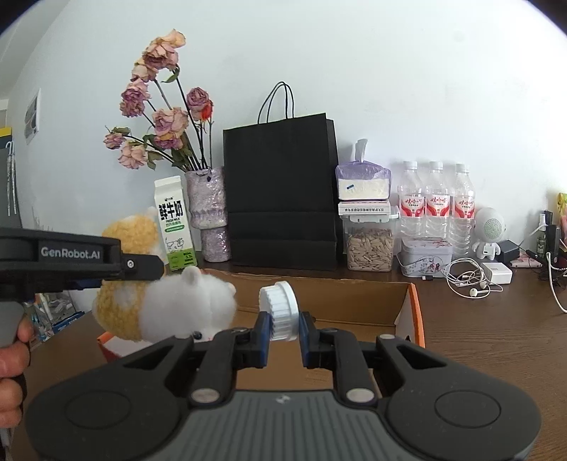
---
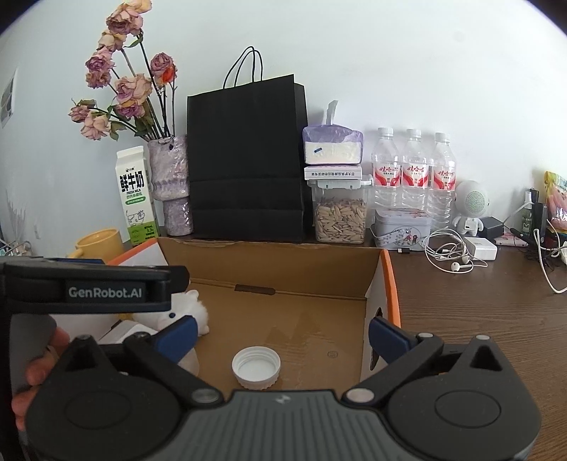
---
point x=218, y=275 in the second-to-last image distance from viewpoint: 42.4 centimeters
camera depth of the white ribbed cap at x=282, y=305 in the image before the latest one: 13.3 centimeters
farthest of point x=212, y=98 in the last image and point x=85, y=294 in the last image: Point x=212, y=98 in the last image
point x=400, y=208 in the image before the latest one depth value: 52.6 centimeters
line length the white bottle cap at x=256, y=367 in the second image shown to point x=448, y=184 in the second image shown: 50.0 centimeters
